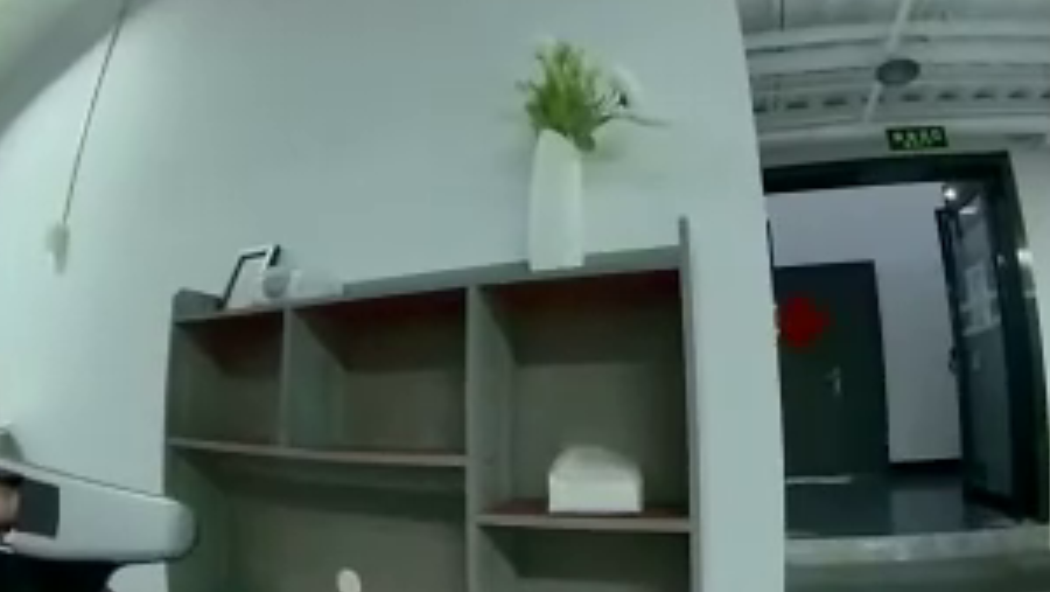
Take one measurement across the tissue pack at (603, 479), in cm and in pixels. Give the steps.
Actual size ≈ 10.1 cm
Edge pixels: (547, 479), (642, 479)
Apparent size = 642 − 547 = 95 px
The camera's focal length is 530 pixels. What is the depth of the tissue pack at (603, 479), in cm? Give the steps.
Distance = focal length × actual size / apparent size = 530 × 10.1 / 95 = 56.3 cm
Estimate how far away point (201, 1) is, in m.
1.15
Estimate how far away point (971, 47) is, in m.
2.01
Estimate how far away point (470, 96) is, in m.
0.81
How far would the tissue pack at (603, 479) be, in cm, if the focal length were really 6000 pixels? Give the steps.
Distance = focal length × actual size / apparent size = 6000 × 10.1 / 95 = 637.9 cm
